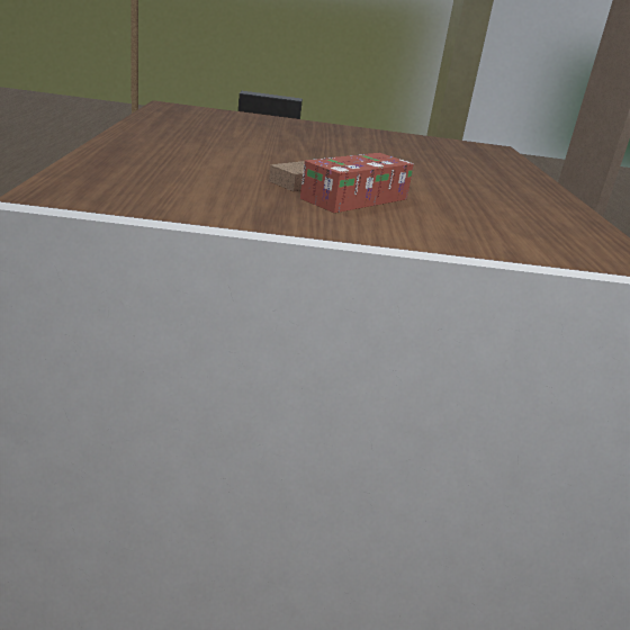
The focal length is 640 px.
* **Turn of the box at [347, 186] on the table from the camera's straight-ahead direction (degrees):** 42
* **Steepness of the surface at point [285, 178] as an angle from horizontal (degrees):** 89
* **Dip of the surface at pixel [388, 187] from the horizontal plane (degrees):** 90
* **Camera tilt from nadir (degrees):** 64
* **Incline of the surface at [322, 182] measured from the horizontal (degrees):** 90
